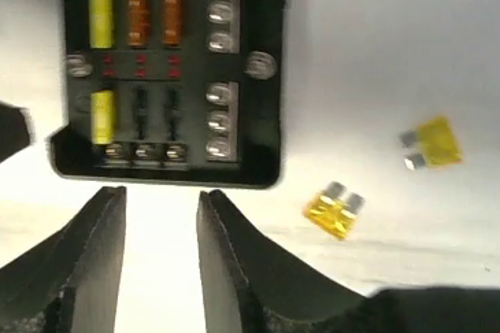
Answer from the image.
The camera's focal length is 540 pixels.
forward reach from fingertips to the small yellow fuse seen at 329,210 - 3.8 centimeters
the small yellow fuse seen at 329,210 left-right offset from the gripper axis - right 7.2 centimeters
